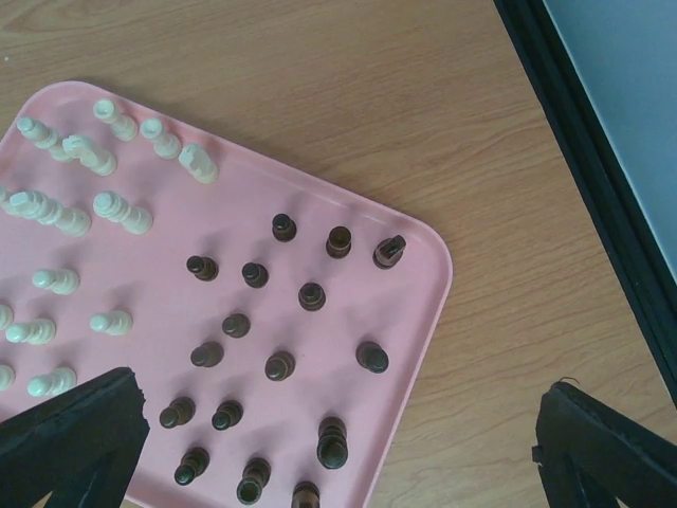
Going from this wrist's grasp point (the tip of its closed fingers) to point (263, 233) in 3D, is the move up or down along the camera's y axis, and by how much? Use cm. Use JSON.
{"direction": "up", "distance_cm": 4.7}

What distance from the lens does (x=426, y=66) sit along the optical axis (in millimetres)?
305

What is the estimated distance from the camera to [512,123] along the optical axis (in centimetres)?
30.0

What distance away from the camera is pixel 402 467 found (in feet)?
0.84

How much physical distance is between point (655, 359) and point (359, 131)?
0.26 metres

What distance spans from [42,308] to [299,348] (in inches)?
6.59

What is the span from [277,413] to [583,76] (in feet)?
1.17

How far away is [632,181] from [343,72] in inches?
9.67

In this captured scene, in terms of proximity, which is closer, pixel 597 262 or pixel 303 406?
pixel 303 406

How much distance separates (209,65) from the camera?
11.71 inches

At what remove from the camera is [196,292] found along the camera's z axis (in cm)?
26.9

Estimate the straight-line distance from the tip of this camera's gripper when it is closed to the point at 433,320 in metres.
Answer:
0.17

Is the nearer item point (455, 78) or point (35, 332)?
point (35, 332)

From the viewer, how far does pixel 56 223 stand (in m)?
0.25

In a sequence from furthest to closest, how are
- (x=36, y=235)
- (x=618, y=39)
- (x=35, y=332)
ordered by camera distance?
1. (x=618, y=39)
2. (x=36, y=235)
3. (x=35, y=332)

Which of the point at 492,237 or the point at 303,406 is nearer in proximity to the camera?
the point at 303,406

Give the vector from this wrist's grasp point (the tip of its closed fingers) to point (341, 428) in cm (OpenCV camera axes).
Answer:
(0.0, 7.3, 15.6)

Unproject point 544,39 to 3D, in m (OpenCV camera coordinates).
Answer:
(0.162, -0.169, 0.324)

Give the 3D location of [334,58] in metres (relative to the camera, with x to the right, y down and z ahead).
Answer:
(-0.003, -0.143, 0.303)

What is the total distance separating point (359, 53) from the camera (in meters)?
0.30

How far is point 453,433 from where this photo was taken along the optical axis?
261 mm

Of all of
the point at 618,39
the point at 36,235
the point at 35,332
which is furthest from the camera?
the point at 618,39

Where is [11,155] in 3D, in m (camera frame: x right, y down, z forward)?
(-0.220, -0.066, 0.275)

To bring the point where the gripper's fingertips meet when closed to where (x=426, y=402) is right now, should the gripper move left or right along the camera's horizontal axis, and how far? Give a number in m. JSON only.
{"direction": "right", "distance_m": 0.055}

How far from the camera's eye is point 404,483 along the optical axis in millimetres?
255

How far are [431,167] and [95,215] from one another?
23.1 cm

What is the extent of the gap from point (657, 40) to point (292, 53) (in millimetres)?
250
